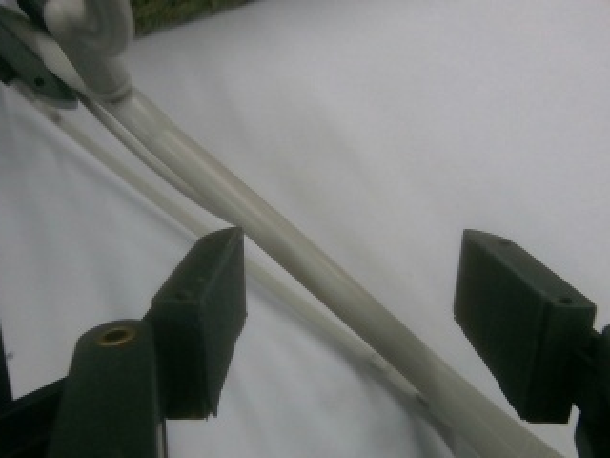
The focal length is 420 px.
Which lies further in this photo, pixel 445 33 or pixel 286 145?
pixel 445 33

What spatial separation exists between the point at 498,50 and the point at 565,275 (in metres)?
0.194

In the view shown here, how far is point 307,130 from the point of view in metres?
0.277

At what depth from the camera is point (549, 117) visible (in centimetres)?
28.6

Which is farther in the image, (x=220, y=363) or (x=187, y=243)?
(x=187, y=243)

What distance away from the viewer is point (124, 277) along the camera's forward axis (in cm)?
22.3

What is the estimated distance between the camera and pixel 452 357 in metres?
0.201

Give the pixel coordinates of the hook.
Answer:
[90,29]

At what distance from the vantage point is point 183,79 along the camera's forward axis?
300 mm

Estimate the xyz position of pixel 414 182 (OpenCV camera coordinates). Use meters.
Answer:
(0.068, -0.029, 0.256)

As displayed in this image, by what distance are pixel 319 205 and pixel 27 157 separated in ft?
0.611

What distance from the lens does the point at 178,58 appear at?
0.312 metres

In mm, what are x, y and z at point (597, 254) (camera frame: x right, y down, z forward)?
(167, 15, 231)

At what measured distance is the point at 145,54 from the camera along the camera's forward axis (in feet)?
1.026

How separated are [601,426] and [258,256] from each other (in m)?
0.181

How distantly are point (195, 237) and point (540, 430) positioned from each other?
0.196 m

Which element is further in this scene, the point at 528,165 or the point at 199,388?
the point at 528,165

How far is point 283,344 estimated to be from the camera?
205 millimetres
